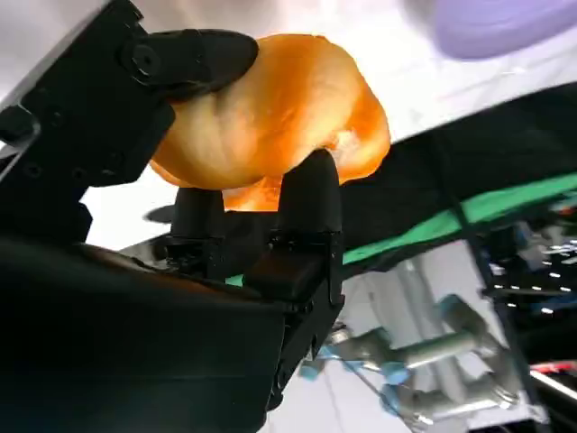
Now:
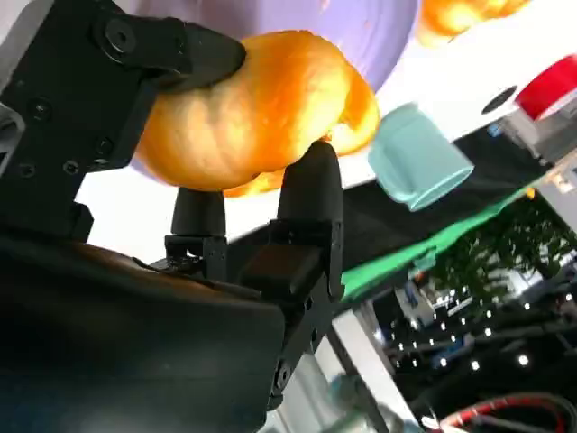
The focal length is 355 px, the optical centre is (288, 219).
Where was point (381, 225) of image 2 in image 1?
[554, 142]
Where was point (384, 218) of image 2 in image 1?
[559, 134]
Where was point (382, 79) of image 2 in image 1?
out of view
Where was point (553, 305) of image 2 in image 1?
out of view
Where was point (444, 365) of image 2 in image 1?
[548, 313]
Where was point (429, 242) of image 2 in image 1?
out of view
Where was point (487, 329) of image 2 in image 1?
out of view
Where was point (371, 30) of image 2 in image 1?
out of view
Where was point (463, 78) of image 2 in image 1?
out of view
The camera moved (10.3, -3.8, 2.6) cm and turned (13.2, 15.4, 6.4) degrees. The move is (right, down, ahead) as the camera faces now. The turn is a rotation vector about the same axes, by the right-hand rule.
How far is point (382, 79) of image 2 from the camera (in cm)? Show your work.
Match in image 1: out of view, so can't triangulate
Depth ≈ 25.9 cm
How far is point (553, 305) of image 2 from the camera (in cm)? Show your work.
Match in image 1: out of view, so can't triangulate
Depth ≈ 413.6 cm
